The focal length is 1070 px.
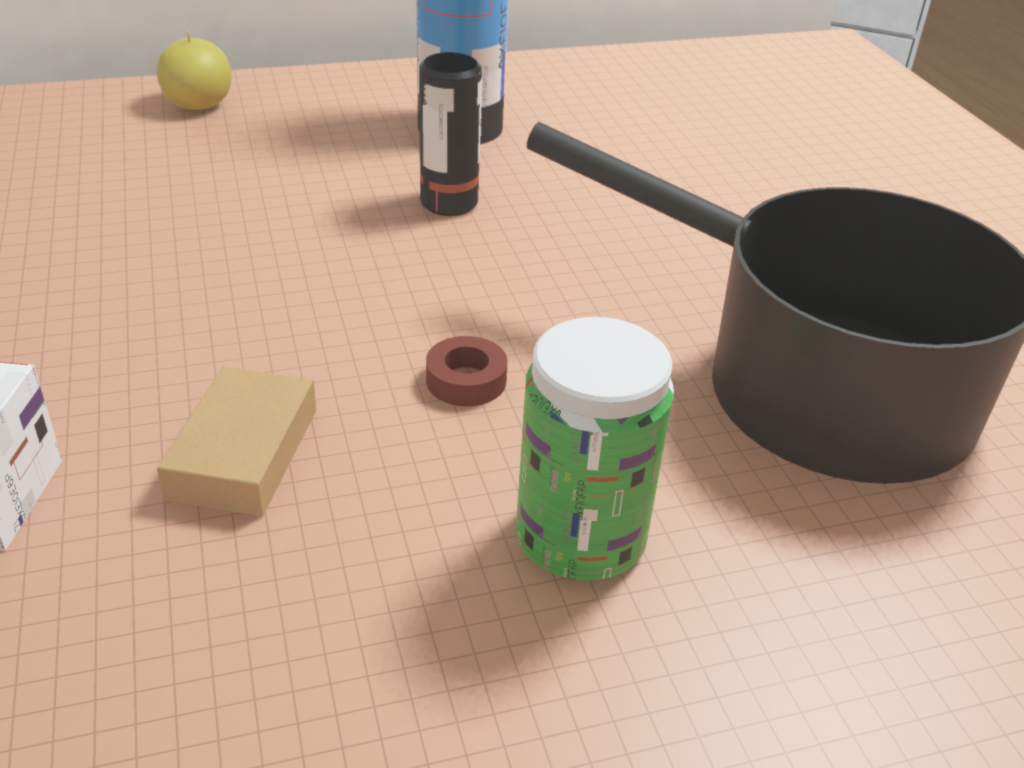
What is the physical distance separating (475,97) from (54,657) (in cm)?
55.0

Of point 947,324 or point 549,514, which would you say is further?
point 947,324

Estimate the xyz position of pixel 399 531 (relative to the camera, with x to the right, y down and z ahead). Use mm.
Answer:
(-69, 91, 661)

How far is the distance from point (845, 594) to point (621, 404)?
202 mm

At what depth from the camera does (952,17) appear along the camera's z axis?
3.47m

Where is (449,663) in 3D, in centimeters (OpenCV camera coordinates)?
(-3.4, 15.3, 58.6)

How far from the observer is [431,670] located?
0.58m

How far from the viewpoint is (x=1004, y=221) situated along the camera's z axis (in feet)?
3.29

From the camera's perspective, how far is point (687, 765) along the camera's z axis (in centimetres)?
54.4

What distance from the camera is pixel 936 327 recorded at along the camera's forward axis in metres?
0.82

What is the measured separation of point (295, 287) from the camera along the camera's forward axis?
865 mm

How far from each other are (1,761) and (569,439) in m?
0.33

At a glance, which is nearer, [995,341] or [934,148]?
[995,341]

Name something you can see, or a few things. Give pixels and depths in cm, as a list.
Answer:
- jar [592,446]: 56.4 cm
- box [238,441]: 67.6 cm

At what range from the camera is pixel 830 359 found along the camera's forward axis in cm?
66.5

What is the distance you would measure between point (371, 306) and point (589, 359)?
319mm

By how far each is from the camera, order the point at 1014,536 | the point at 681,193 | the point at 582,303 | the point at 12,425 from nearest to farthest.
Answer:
the point at 12,425
the point at 1014,536
the point at 681,193
the point at 582,303

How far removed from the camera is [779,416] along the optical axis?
713mm
